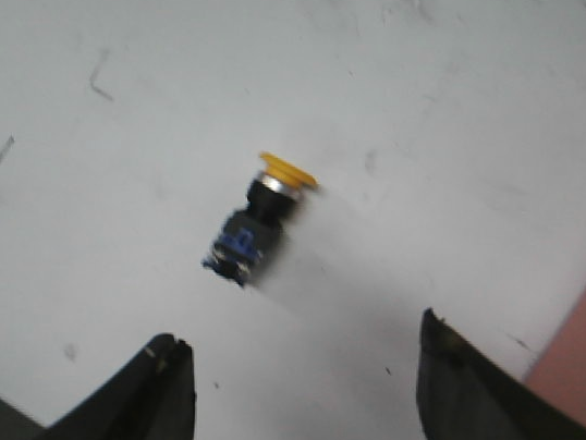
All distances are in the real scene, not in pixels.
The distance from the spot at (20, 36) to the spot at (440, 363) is 0.359 metres.
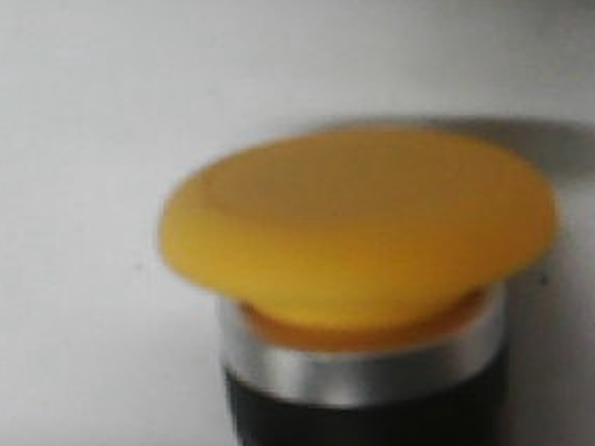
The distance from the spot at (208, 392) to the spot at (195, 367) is 0.004 metres.
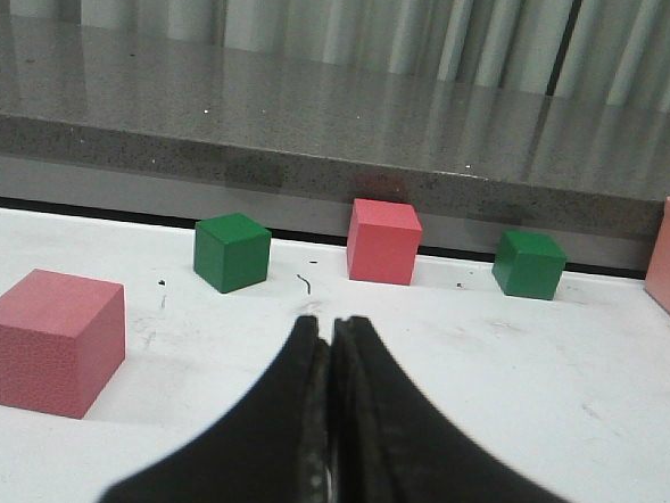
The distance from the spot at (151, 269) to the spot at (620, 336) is 0.425 metres.
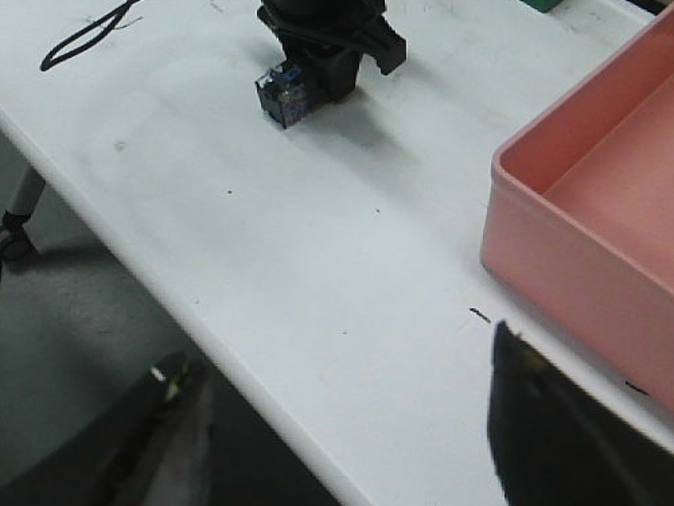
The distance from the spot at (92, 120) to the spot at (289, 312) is 0.226 metres.
